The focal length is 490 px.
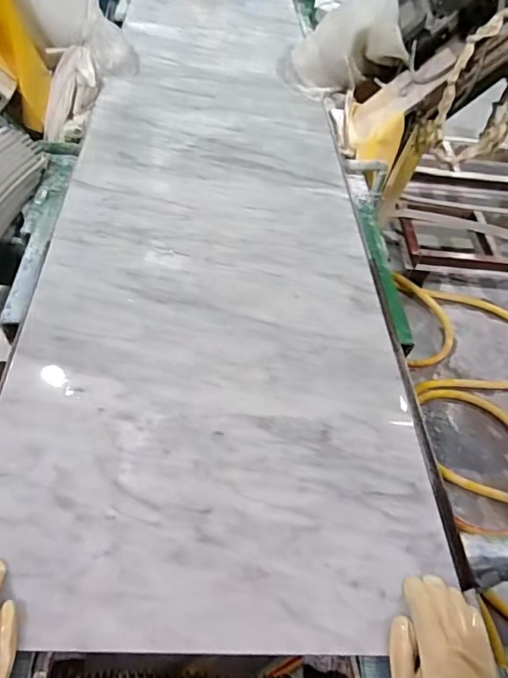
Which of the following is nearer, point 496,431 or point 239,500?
point 239,500

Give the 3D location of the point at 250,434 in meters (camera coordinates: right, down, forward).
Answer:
(-0.008, 0.139, 0.683)

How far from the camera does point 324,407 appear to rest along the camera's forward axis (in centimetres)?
71.8

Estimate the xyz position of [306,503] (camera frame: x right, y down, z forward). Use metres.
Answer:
(0.065, 0.216, 0.624)

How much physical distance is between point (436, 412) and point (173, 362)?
3.999 ft

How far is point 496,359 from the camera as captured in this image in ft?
6.24

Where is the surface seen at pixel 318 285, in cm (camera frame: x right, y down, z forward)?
(11.2, -9.1, 90.4)

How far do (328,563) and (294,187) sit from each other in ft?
2.62

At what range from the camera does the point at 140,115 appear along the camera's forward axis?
117.7 centimetres

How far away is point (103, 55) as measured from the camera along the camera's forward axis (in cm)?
130.0

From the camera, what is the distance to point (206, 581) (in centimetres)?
54.7

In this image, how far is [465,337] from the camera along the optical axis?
1.89m

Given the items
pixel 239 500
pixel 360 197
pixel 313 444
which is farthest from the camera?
pixel 360 197

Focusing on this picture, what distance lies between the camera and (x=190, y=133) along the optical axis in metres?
1.19

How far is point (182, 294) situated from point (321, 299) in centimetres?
24.6

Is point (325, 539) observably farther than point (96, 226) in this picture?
No

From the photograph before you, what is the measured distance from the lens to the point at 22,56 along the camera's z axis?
1.21m

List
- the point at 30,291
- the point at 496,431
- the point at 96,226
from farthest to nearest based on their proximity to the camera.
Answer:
the point at 496,431 > the point at 96,226 > the point at 30,291

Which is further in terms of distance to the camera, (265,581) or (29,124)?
(29,124)

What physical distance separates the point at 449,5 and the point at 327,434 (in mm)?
1166

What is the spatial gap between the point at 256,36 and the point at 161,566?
1.69 meters

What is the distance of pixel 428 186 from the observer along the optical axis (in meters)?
2.51

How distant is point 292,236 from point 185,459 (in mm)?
532
